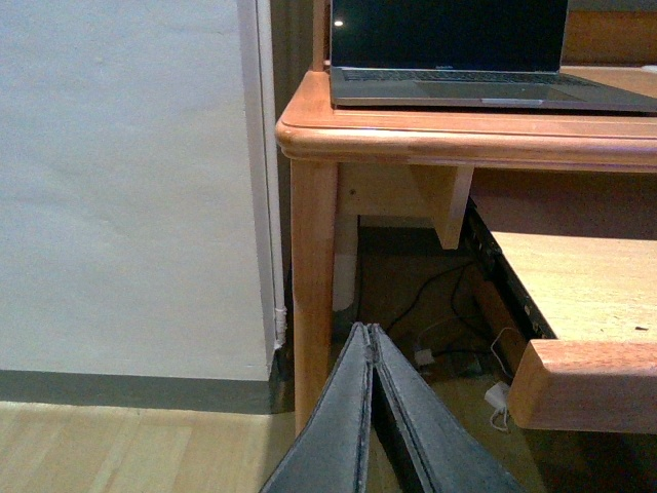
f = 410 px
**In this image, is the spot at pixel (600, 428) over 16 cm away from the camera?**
yes

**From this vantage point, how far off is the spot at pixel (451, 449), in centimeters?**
6.3 cm

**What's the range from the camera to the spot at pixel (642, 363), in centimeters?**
18.6 cm

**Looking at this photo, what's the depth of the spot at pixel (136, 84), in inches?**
23.2 in

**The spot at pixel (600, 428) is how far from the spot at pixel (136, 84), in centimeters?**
65.6 cm

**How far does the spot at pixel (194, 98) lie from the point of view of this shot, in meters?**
0.599 m

